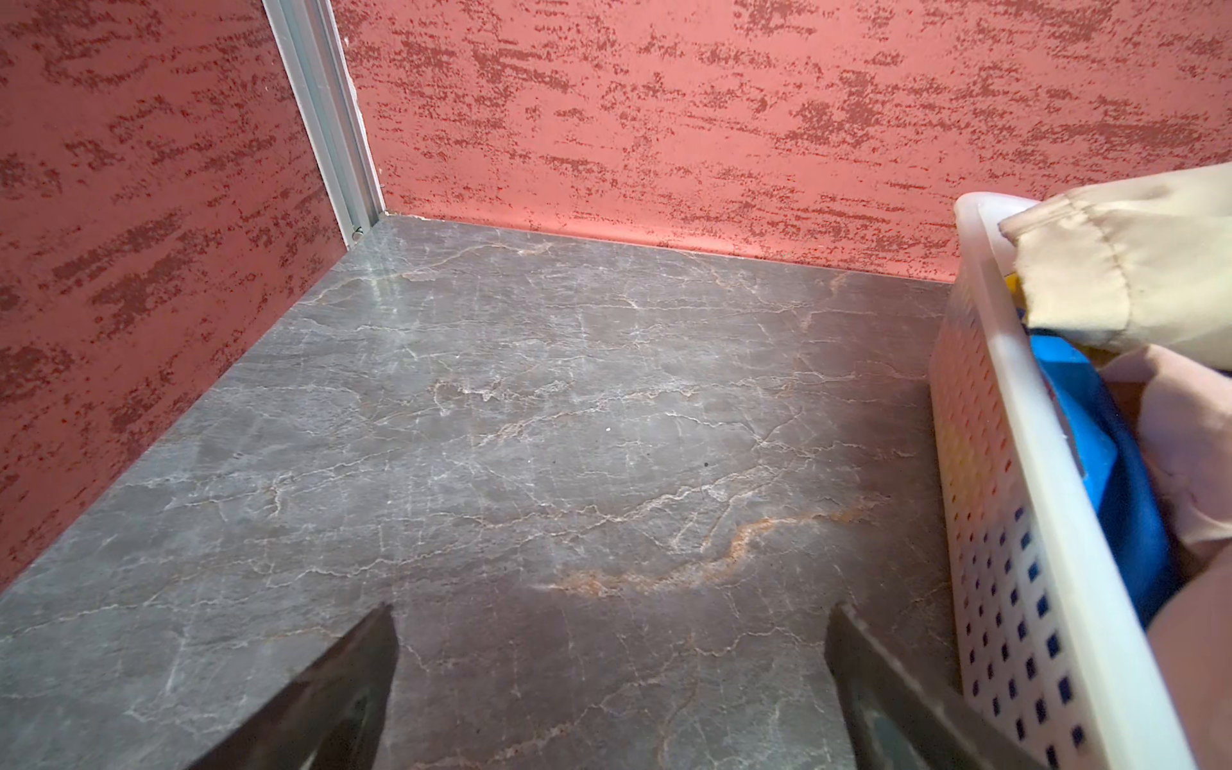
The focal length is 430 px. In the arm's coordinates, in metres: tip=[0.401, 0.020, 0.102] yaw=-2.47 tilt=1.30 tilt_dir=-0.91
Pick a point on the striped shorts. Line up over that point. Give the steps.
Striped shorts: pixel (1099, 459)
Going straight down, the gripper lands at: (589, 735)
Offset right in the picture ≈ 0.142 m
Offset up in the picture ≈ 0.042 m
Picture right, in the arm's axes = (cos(yaw), sin(yaw)) = (cos(-2.47), sin(-2.47)) = (-0.783, -0.622)
Picture up, in the arm's axes = (-sin(yaw), cos(yaw)) = (0.622, -0.783)
Move = offset right · picture right + offset up · picture up = 0.142 · (-0.783, -0.622) + 0.042 · (0.622, -0.783) = (-0.085, -0.121) m
New position = tip + move = (0.401, 0.020) + (-0.085, -0.121) = (0.316, -0.101) m
Length of the move = √((-0.085)² + (-0.121)²) = 0.148 m
Lined up before the move (within 0.02 m)? 0.148 ≥ 0.02, so no
